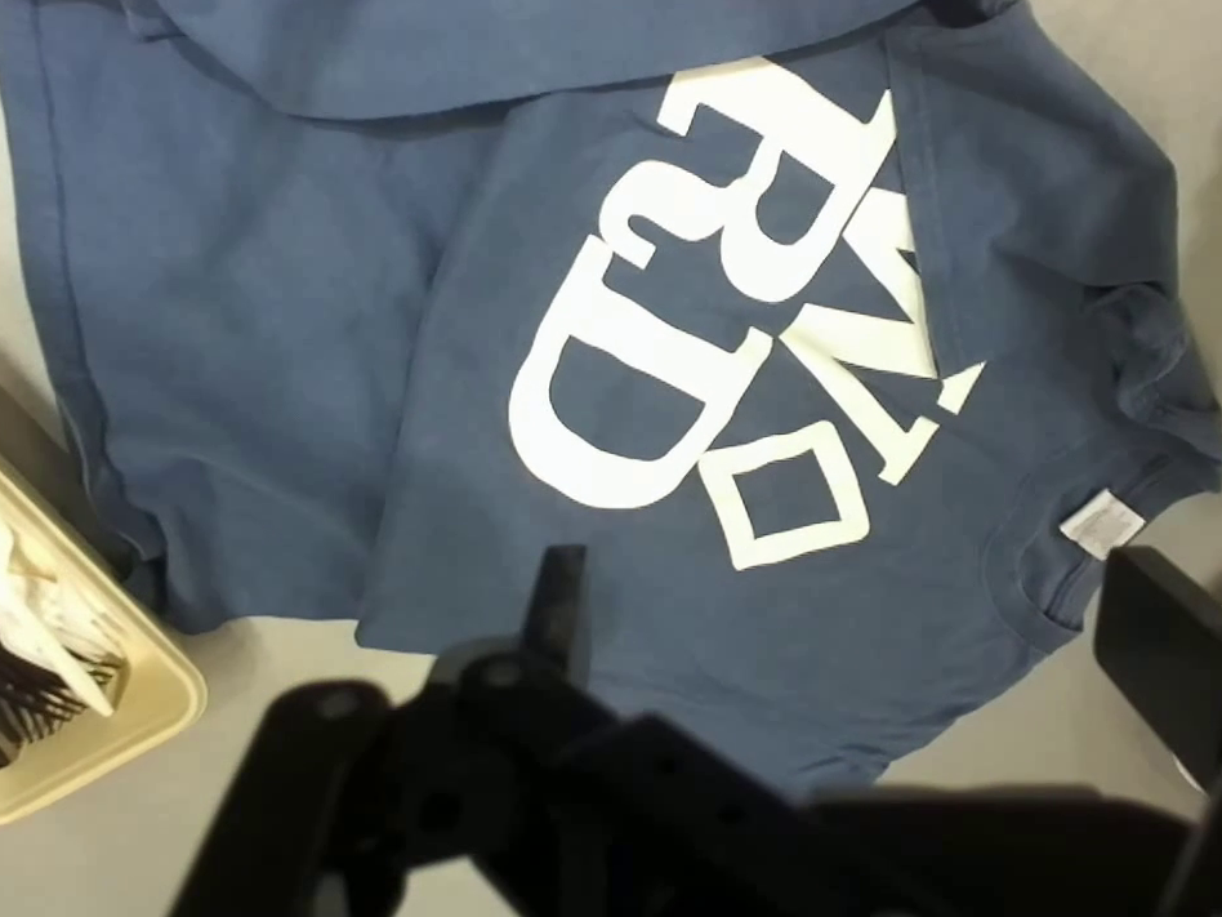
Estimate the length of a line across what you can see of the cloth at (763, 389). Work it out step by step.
True span ≈ 57.5 cm
Endpoints: (57, 389), (1207, 389)
Apparent span = 1207 - 57 = 1150 px
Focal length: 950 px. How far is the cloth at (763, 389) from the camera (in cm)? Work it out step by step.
Depth = focal length * true span / apparent span = 950 * 57.5 / 1150 = 47.5 cm
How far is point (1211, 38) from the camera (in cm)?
43.7
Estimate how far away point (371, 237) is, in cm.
42.6
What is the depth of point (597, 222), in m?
0.43
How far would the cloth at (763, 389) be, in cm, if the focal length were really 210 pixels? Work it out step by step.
Depth = focal length * true span / apparent span = 210 * 57.5 / 1150 = 10.5 cm
